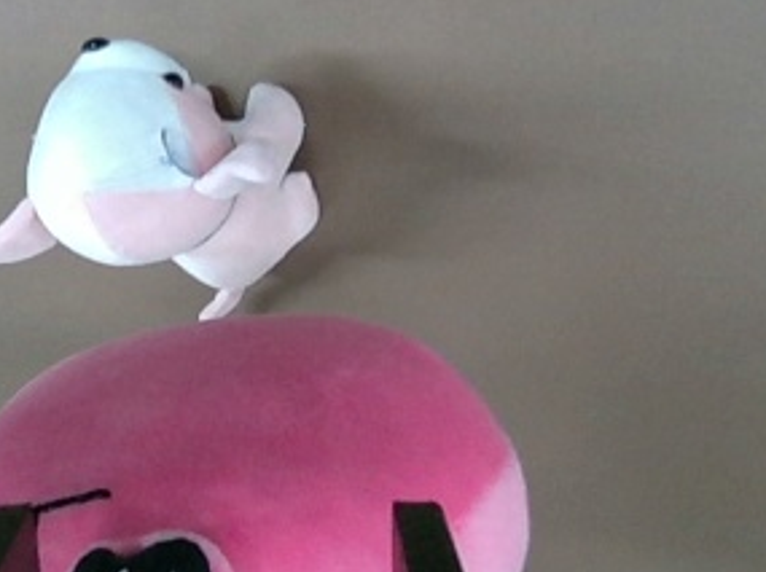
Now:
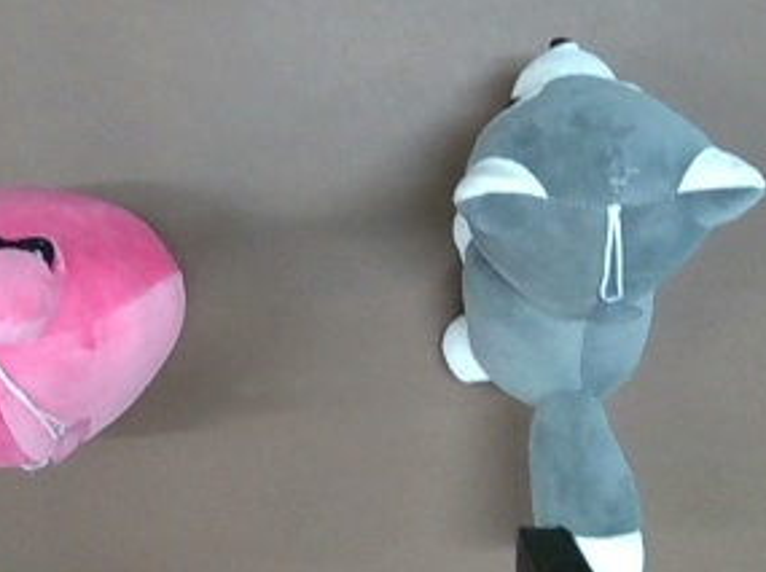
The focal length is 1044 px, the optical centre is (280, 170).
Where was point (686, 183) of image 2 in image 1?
out of view
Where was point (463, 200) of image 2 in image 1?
out of view
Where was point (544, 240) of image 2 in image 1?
out of view
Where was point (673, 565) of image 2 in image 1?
out of view
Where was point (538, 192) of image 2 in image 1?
out of view
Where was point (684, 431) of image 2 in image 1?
out of view
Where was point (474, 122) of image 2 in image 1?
out of view
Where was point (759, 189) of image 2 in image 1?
out of view
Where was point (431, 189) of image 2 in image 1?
out of view
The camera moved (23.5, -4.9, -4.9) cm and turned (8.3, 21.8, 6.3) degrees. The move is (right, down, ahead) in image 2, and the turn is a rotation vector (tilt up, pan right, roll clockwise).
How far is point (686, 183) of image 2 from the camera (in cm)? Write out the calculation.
Match in image 1: out of view, so can't triangulate
Depth by eye ≈ 46.7 cm
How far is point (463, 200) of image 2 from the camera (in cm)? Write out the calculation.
Match in image 1: out of view, so can't triangulate
Depth by eye ≈ 47.6 cm
